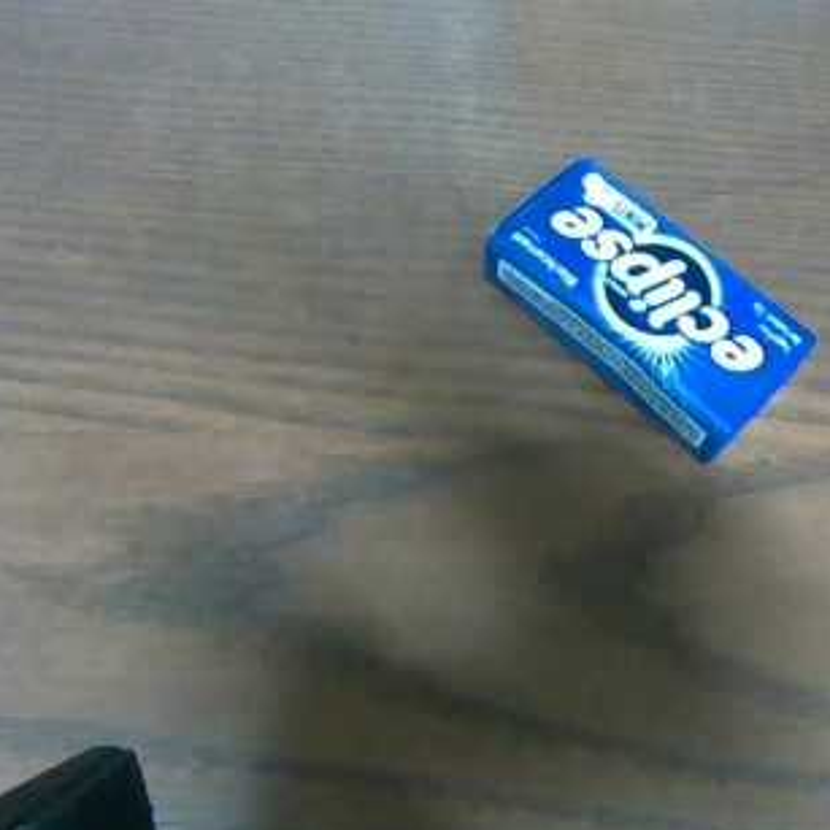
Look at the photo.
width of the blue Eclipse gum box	3.9 centimetres.
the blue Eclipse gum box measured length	7.7 centimetres.
